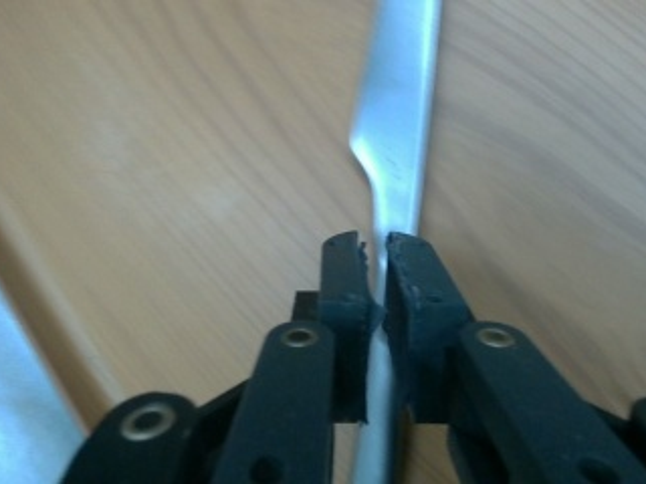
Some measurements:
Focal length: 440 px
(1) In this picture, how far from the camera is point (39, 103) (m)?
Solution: It's about 0.180 metres away.
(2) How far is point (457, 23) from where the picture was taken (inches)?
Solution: It's about 5.0 inches away.
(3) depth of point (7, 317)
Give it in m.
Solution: Looks like 0.160 metres.
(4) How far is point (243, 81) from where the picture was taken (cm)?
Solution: Maybe 14.9 centimetres.
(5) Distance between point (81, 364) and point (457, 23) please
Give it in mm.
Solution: Best guess: 168 millimetres.
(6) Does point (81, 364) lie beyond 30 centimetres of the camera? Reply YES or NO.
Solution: NO
